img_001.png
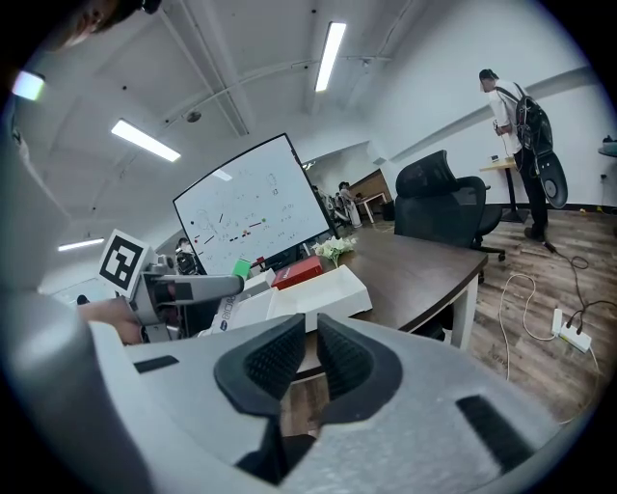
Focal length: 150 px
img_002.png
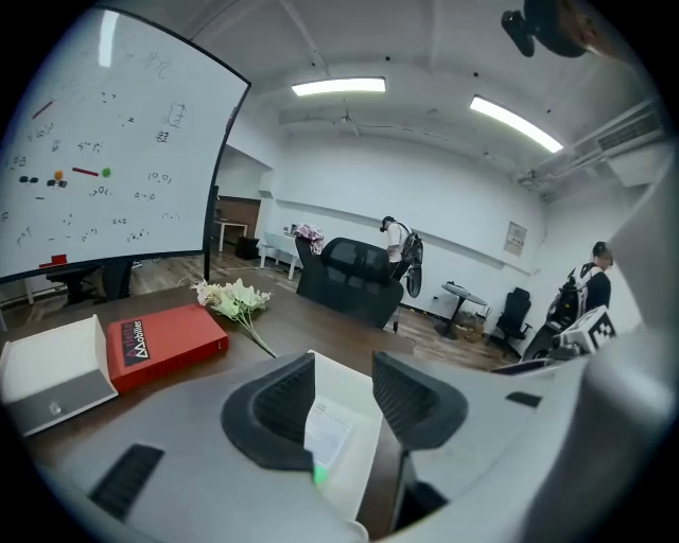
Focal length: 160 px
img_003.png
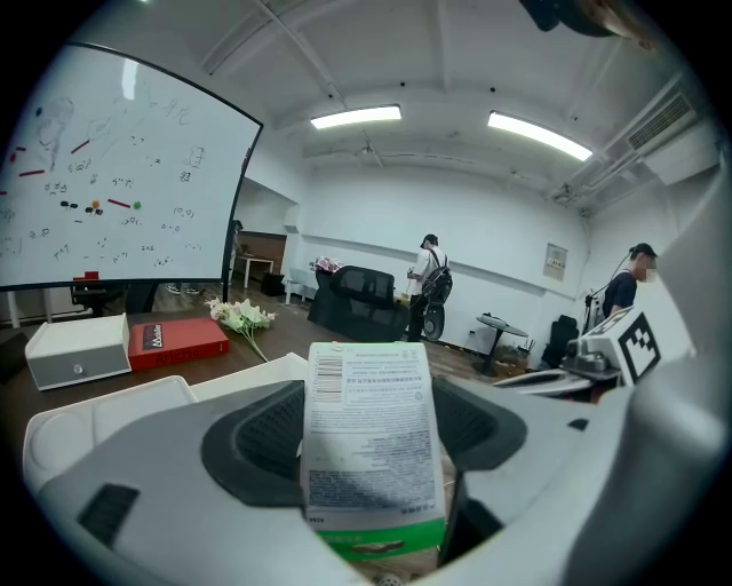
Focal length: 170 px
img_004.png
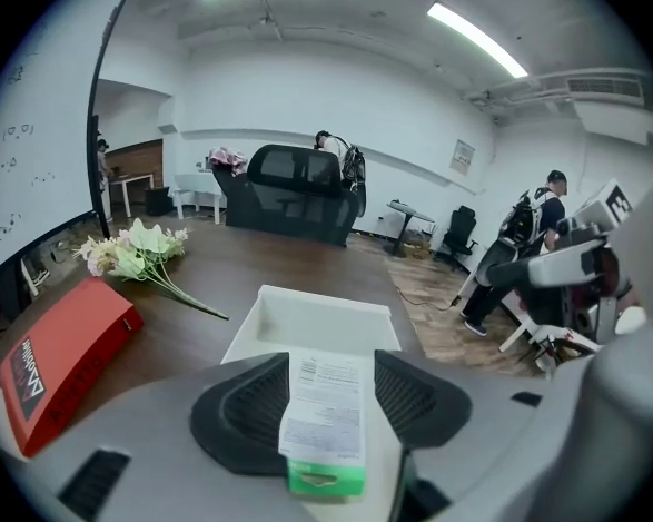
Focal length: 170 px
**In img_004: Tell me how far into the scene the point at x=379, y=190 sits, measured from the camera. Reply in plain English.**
In camera coordinates, the point at x=379, y=190 has a depth of 2.653 metres.

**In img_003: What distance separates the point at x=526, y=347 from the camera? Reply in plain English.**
Measured from the camera, the point at x=526, y=347 is 2.169 metres away.

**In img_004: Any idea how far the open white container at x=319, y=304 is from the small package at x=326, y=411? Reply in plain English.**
Measured in 3D, the distance from the open white container at x=319, y=304 to the small package at x=326, y=411 is 0.120 metres.

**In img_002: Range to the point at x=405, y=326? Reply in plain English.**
The point at x=405, y=326 is at a depth of 2.254 metres.

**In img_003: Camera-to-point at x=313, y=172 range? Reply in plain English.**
The picture puts the point at x=313, y=172 at a depth of 3.434 metres.

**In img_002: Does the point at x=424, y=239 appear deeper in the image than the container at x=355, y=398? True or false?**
True

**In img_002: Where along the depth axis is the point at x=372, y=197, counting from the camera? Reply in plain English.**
The depth of the point at x=372, y=197 is 2.704 metres.

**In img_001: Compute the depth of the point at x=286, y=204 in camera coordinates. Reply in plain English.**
By my estimate, the point at x=286, y=204 is 1.126 metres from the camera.

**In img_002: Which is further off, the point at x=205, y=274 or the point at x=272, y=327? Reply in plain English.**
In terms of distance to the camera, between the point at x=205, y=274 and the point at x=272, y=327 the larger belongs to the point at x=205, y=274.

